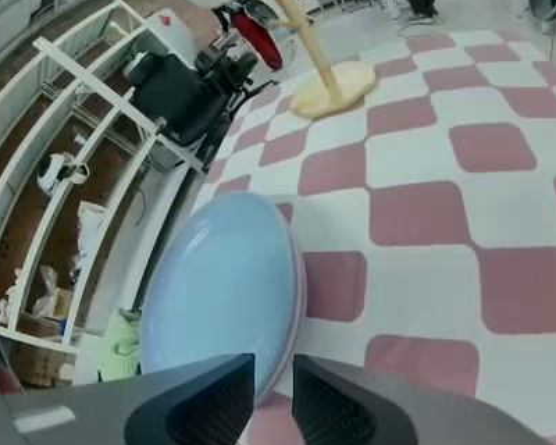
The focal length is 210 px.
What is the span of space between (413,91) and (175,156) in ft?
8.799

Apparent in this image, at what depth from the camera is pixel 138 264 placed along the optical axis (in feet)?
5.427

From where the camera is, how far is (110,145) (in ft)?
6.196

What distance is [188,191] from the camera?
2.100m

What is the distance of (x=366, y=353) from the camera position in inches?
5.29

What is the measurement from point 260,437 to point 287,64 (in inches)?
128.49

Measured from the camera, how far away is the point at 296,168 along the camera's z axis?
0.937 ft

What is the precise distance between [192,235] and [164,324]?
0.356ft

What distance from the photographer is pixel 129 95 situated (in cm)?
156.3

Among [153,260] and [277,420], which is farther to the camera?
[153,260]

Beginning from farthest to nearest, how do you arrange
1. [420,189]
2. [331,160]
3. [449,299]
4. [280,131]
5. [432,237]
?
[280,131] → [331,160] → [420,189] → [432,237] → [449,299]

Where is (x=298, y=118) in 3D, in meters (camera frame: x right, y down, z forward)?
(0.034, -0.179, 0.350)

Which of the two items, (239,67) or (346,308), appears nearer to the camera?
(346,308)

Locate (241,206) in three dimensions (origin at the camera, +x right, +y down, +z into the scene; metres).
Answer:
(-0.039, -0.017, 0.220)

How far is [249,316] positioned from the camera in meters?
0.163

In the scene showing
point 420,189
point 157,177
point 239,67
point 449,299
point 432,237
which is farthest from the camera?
point 157,177

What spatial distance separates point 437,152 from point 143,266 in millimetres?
1971

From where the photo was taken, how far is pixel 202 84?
173.7 centimetres

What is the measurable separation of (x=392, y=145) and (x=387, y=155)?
0.052ft

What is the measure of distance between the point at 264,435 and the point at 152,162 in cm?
271.7

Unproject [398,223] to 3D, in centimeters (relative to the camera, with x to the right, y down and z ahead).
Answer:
(10.7, -0.2, 17.4)

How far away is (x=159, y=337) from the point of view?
0.195 metres

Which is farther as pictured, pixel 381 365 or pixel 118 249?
pixel 118 249
